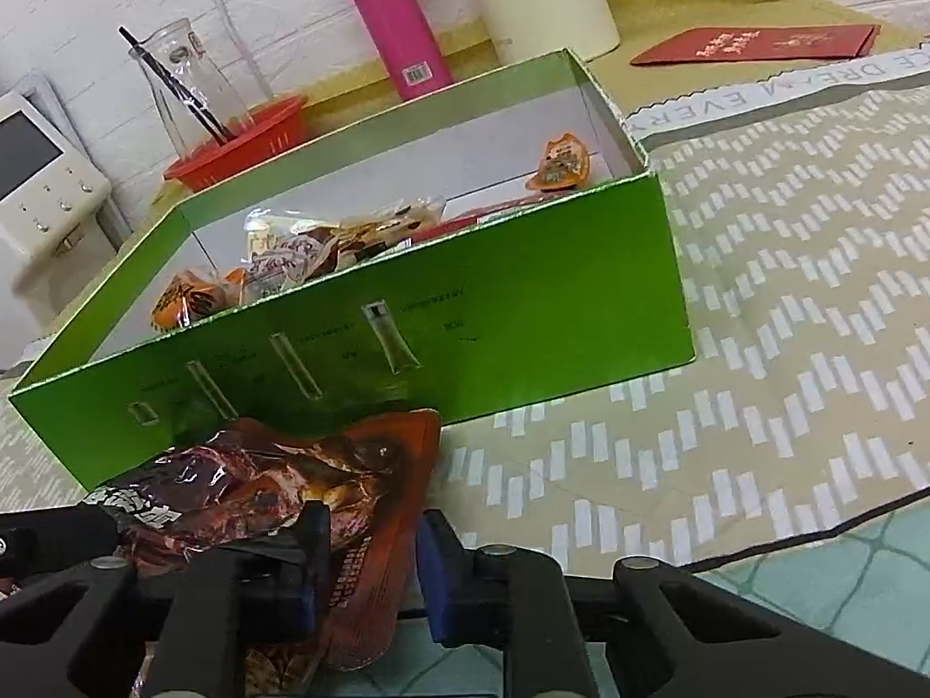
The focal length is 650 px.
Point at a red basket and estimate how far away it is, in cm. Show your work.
Location: (276, 129)
Edges: (169, 179), (301, 115)
Span in pixels = √((301 − 169)² + (179 − 115)²) = 147 px
True span ≈ 15.8 cm
Distance = focal length × true span ÷ span in pixels = 650 × 15.8 ÷ 147 = 69.9 cm
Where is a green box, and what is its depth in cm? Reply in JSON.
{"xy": [552, 299], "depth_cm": 19.1}
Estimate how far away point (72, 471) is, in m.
0.288
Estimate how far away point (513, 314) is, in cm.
19.6
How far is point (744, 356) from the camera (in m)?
0.187
